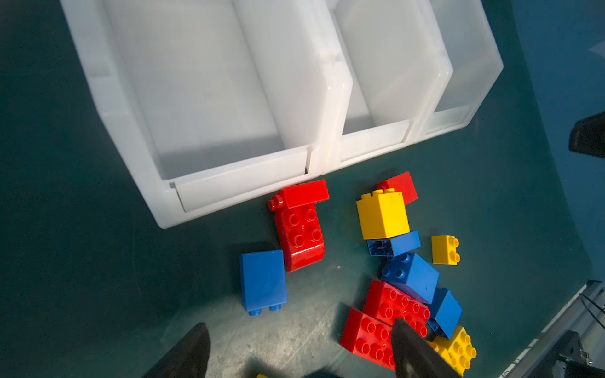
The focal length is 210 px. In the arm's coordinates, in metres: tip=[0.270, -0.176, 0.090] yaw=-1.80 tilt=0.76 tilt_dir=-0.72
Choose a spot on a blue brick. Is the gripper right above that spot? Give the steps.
Blue brick: pixel (263, 282)
Going straight down, the gripper lands at: (259, 294)
Error right in the image ≈ 0.002 m
Error up in the image ≈ 0.008 m
Image right, in the arm's axes = (cos(yaw), sin(yaw)) = (cos(-1.80), sin(-1.80)) = (-0.227, -0.974)
Image up, in the arm's axes = (-sin(yaw), cos(yaw)) = (0.974, -0.227)
Move = error right × image right + error up × image up = 0.002 × (-0.227, -0.974) + 0.008 × (0.974, -0.227) = (0.007, -0.004) m
New position = tip + move = (0.270, -0.176) + (0.007, -0.004) = (0.277, -0.180) m
Distance to move = √(0.007² + (-0.004)²) = 0.008 m
Lined up (within 0.02 m)? 0.008 < 0.02, so yes
